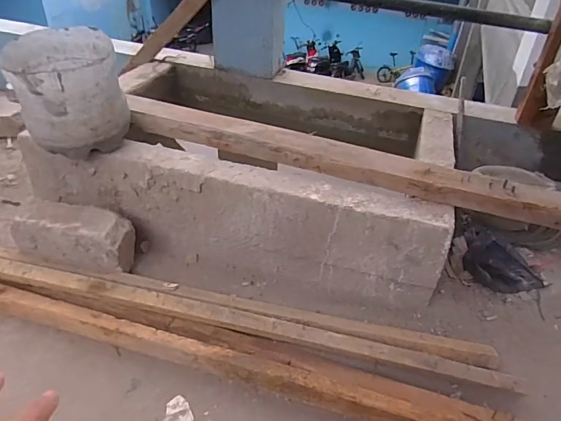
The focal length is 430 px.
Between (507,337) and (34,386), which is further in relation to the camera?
(507,337)

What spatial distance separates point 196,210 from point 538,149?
1.230 metres

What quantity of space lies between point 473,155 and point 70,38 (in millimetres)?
1442

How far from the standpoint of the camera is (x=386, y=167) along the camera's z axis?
1.084 meters

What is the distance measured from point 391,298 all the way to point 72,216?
88.2 cm

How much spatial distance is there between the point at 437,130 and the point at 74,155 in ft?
3.622

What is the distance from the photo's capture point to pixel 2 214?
1442 mm

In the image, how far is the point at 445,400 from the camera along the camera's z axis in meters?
0.928

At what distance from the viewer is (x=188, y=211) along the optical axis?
1.194m

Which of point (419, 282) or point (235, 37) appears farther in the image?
point (235, 37)

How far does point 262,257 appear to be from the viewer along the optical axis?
3.985ft

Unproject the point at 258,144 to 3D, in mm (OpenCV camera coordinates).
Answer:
(-59, -181, 1154)

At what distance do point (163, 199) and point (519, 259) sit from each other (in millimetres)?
1085

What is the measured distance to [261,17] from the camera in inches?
60.55

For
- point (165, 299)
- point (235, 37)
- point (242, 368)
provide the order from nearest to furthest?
1. point (242, 368)
2. point (165, 299)
3. point (235, 37)

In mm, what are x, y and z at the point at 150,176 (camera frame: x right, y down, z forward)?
(-344, -93, 1159)

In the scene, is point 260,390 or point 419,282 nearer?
point 260,390

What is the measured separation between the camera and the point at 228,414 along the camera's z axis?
3.093 feet

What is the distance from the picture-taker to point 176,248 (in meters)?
1.286

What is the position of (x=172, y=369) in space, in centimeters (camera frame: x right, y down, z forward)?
(-24.9, 36.8, 104.1)

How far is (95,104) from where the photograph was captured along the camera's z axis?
1.056 meters

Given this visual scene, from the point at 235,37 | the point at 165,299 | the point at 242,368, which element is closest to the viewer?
the point at 242,368

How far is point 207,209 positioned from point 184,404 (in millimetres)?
468
